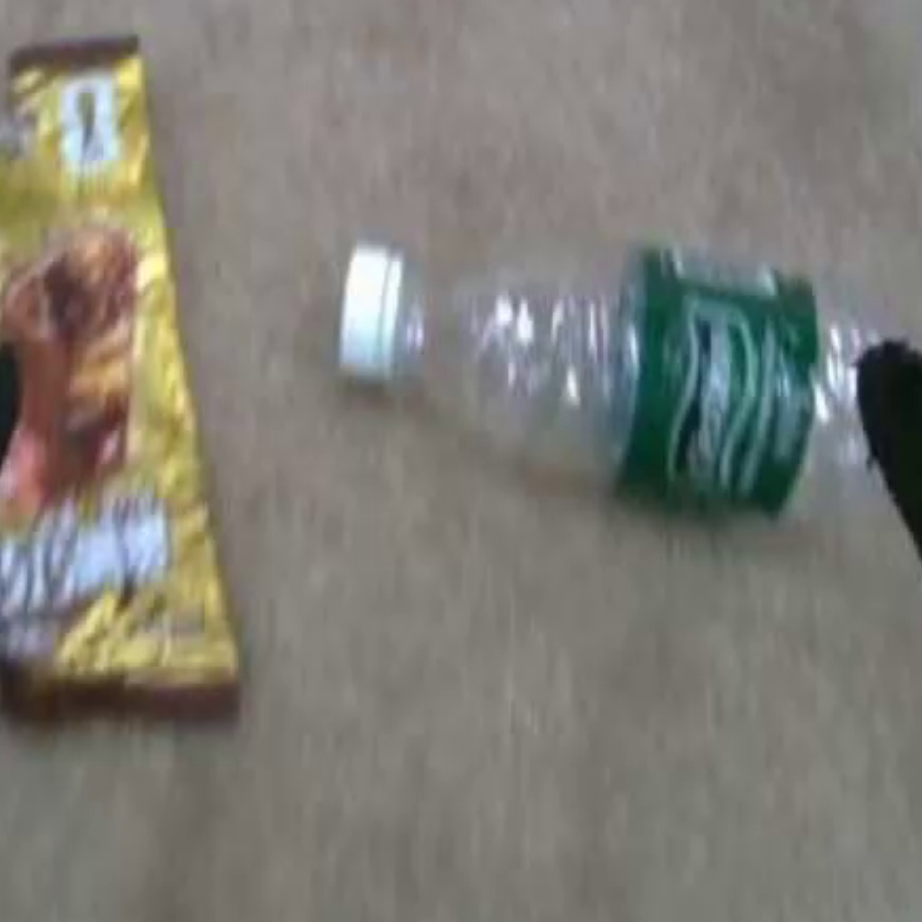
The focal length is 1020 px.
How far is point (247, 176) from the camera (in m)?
0.390
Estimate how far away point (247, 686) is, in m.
0.285
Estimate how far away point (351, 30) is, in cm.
44.5
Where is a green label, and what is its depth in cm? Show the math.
Location: (726, 340)
Endpoints: (637, 376), (812, 389)
Span in the image = sqrt((812 - 637)**2 + (389 - 376)**2) = 175 px
Physical span ~ 5.1 cm
Distance from the camera = focal length * physical span / span in the image = 1020 * 5.1 / 175 = 29.7 cm
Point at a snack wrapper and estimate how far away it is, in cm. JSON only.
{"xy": [100, 608], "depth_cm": 27.5}
